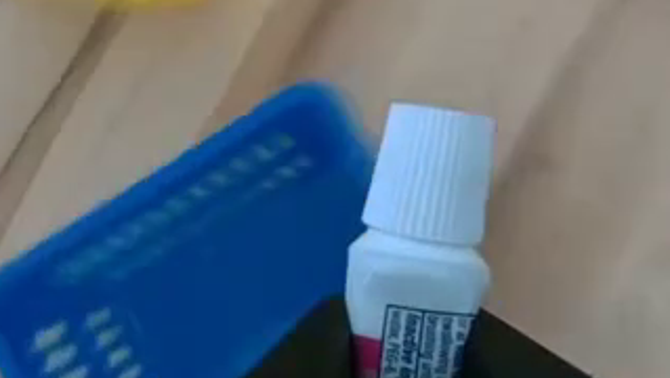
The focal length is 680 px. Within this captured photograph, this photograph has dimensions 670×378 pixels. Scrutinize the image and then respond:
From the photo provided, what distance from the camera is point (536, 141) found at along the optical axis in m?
0.22

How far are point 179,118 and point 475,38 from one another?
10.0 cm

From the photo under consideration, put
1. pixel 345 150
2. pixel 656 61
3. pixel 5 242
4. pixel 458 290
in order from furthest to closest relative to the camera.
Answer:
1. pixel 5 242
2. pixel 656 61
3. pixel 345 150
4. pixel 458 290

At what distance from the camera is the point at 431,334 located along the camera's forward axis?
0.277 ft

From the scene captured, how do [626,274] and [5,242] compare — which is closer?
[626,274]

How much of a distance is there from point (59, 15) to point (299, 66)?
8.5 centimetres

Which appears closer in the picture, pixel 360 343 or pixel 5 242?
pixel 360 343

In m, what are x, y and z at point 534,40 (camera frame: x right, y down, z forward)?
(0.063, -0.047, 0.217)

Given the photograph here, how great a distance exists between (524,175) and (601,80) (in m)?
0.04

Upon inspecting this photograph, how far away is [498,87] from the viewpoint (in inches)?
8.57

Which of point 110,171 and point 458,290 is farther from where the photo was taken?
point 110,171

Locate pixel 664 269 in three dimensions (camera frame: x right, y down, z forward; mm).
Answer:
(102, 25, 210)

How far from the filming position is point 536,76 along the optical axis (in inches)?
8.52

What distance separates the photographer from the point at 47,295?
18.3 cm

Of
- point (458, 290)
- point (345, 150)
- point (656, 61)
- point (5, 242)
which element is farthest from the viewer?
point (5, 242)

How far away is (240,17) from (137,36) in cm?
3.6

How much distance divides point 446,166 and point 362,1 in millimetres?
146

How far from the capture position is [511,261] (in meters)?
0.21

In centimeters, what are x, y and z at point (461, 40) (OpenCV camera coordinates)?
(4.0, -4.7, 22.0)

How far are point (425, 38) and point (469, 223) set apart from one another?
0.14 meters

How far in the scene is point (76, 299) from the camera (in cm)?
18.7

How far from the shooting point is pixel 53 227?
9.13 inches

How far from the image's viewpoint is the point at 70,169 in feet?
0.76
